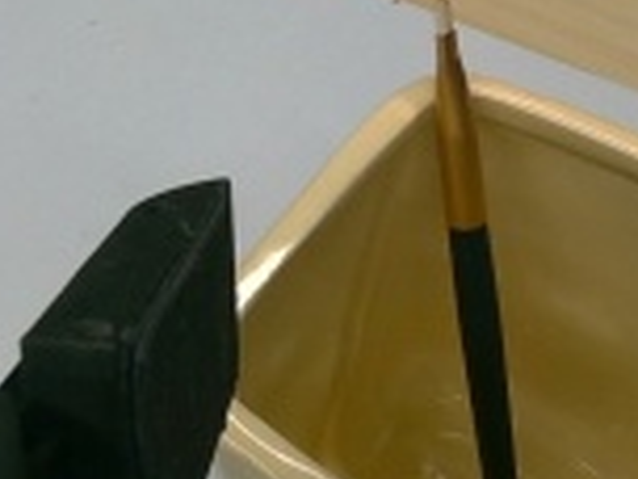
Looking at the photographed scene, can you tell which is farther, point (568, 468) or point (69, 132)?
point (69, 132)

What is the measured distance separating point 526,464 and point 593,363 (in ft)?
0.135

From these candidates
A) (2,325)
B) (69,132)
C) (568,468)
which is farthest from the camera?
(69,132)

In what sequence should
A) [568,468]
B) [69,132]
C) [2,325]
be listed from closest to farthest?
[568,468] < [2,325] < [69,132]

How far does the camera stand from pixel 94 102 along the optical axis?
31.9cm

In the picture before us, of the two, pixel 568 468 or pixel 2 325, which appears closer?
pixel 568 468

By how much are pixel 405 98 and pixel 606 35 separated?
0.235 m

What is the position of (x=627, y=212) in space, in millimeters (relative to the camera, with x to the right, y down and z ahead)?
(57, -5, 163)

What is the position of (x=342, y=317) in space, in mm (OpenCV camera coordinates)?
(5, 15, 179)

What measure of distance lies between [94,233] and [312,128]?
7.8 cm

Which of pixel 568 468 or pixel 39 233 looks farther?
pixel 39 233

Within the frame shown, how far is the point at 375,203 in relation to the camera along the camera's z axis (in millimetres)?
166

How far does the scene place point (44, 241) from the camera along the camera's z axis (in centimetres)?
28.5

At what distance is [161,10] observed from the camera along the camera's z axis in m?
0.346

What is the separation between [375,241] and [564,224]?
0.037 m

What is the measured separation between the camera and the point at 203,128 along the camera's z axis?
310 mm

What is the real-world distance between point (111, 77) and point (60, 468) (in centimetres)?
26.9

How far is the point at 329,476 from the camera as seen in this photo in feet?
0.405

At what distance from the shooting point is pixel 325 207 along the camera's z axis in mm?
149

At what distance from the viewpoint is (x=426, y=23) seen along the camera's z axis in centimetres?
33.8

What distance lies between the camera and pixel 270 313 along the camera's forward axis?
14.7 cm

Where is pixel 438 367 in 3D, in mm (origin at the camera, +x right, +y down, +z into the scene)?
(31, 33, 234)

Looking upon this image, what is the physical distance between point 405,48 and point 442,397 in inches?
5.66
